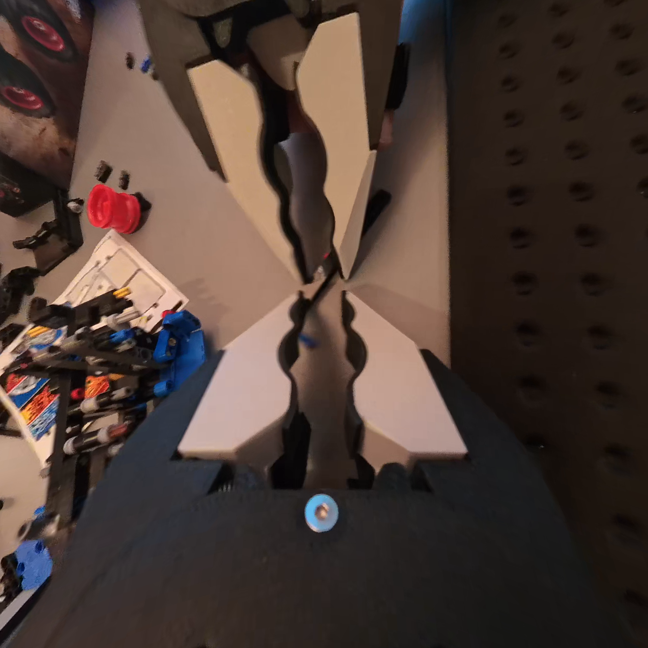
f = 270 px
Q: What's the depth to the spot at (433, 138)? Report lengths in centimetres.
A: 16.6 cm from the camera.
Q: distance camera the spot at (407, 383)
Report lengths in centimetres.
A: 8.1 cm, roughly.
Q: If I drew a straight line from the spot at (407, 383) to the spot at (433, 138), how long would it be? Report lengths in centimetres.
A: Looks like 16.1 cm.
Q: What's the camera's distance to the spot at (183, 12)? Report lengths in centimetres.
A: Roughly 9.7 cm.
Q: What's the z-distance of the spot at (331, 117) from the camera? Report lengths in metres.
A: Roughly 0.108 m.
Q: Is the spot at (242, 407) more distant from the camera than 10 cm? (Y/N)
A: N
